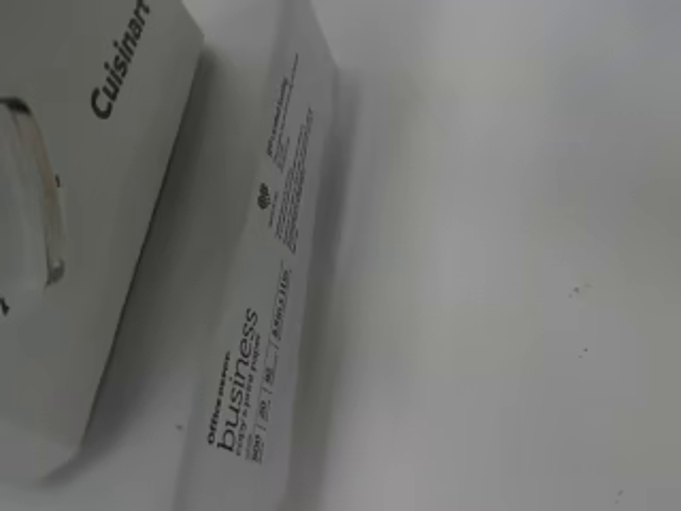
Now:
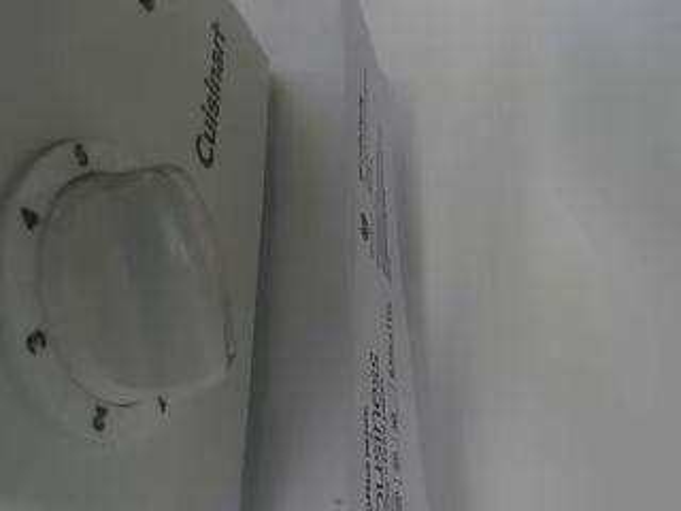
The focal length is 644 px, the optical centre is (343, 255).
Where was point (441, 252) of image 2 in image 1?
[361, 206]
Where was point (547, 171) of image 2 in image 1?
[462, 139]
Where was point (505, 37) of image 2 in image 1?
[441, 21]
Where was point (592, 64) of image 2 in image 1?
[514, 47]
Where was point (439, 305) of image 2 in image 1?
[352, 252]
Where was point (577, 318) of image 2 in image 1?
[469, 265]
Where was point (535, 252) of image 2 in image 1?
[441, 208]
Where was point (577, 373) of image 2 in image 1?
[462, 312]
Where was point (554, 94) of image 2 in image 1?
[477, 72]
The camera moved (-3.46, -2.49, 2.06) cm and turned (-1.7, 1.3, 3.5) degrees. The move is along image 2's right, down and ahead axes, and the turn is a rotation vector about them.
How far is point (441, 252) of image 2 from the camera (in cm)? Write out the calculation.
Match in image 1: (361, 206)
Lens distortion: small
Without the rotation = (361, 206) rotated by (1.7, -1.3, -3.5) degrees = (343, 186)
Parallax in x = 343 - 441 = -98 px
Pixels from centre = 343 - 343 = 0 px
Depth = (focal length * move right - pixels from centre * move ahead) / parallax = (644 * (-3.46) - 0 * 2.06) / (-98) = (-2228.24 - 0) / (-98) = -2228.24 / (-98) = 22.7 cm
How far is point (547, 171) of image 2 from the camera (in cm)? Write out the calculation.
Match in image 1: (462, 139)
Lens distortion: small
Without the rotation = (462, 139) rotated by (1.7, -1.3, -3.5) degrees = (440, 113)
Parallax in x = 440 - 547 = -107 px
Pixels from centre = 440 - 343 = 97 px
Depth = (focal length * move right - pixels from centre * move ahead) / parallax = (644 * (-3.46) - 97 * 2.06) / (-107) = (-2228.24 - 199.82) / (-107) = -2428.06 / (-107) = 22.7 cm
